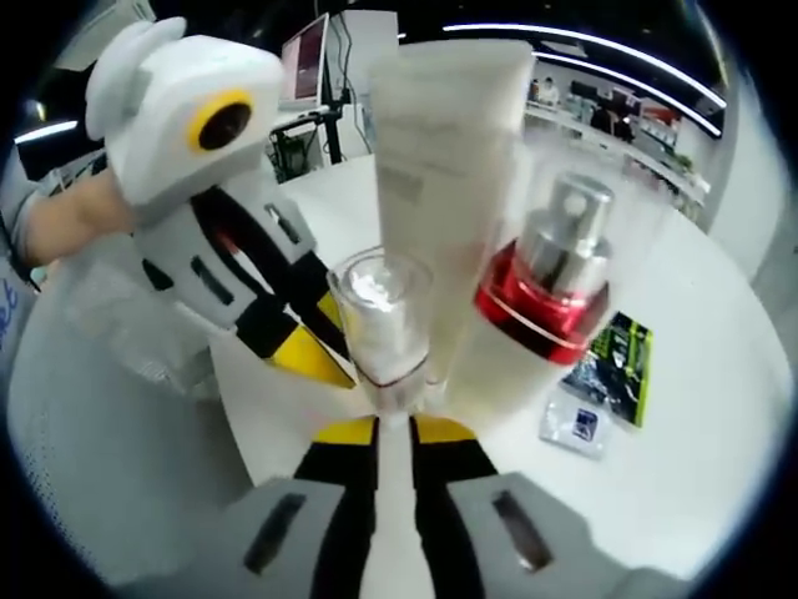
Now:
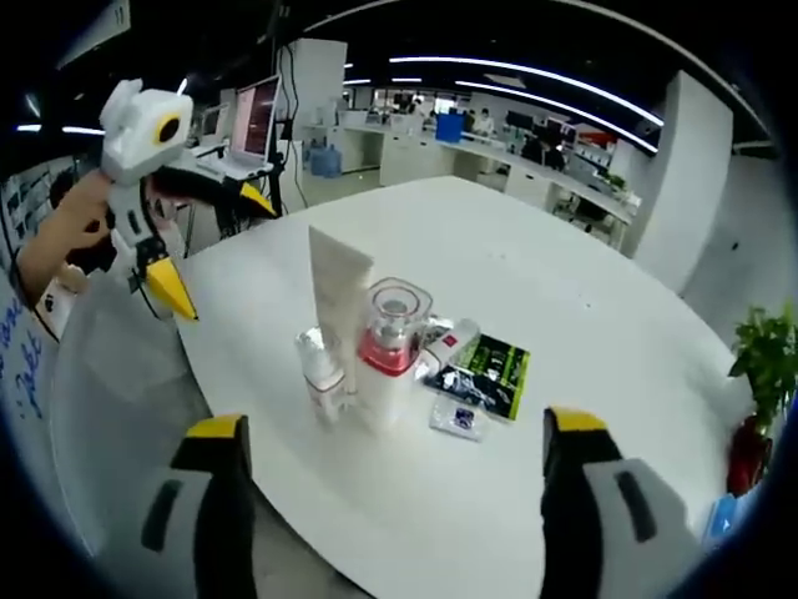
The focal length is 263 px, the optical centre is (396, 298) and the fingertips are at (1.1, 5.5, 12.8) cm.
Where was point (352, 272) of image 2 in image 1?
[477, 92]
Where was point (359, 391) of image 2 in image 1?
[458, 374]
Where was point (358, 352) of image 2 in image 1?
[477, 298]
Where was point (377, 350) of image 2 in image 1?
[526, 294]
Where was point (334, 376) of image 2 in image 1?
[410, 353]
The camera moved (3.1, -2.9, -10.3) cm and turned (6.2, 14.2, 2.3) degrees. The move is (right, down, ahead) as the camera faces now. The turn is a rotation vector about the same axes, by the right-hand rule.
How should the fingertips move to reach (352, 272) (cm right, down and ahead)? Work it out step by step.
In image 1: (477, 92)
Lens distortion: too large to triangulate
Estimated depth ≈ 15.8 cm
Right of the camera = (x - centre x) · depth / focal length = (352 - 396) · 15.8 / 263 = -2.6 cm
Down from the camera = (y - centre y) · depth / focal length = (272 - 298) · 15.8 / 263 = -1.6 cm
From the fingertips = (right, down, depth) - fingertips = (-2.6, -1.6, 15.8) - (1.1, 5.5, 12.8) = (-3.7, -7.1, 3.0) cm
Between the fingers? no
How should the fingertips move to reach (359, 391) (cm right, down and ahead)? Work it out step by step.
In image 1: (458, 374)
Lens distortion: too large to triangulate
Estimated depth ≈ 20.5 cm
Right of the camera ≈ -3.0 cm
Down from the camera ≈ 7.6 cm
From the fingertips = (right, down, depth) - fingertips = (-3.0, 7.6, 20.5) - (1.1, 5.5, 12.8) = (-4.1, 2.1, 7.7) cm
Between the fingers? no
